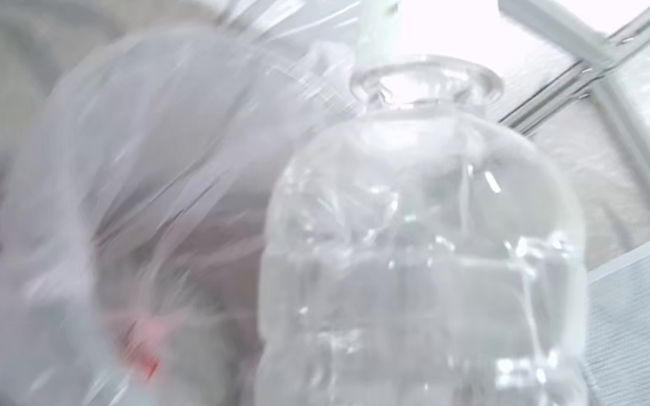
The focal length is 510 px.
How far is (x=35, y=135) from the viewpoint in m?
0.26

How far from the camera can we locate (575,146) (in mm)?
733

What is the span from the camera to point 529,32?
62.5cm

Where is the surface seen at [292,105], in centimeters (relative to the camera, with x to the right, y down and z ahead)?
(-2.3, -7.4, 41.0)

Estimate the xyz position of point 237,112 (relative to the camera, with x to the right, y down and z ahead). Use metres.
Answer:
(-0.066, -0.068, 0.411)

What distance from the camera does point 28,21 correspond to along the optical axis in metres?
0.44

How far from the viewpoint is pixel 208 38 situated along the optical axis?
354 mm

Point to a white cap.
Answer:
(424,0)

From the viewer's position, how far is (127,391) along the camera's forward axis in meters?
0.23

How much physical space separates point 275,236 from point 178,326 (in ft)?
1.52

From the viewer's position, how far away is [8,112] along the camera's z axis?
1.717 feet

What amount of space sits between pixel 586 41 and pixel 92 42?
1.877 ft

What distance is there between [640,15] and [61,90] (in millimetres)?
703

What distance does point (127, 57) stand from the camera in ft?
1.01
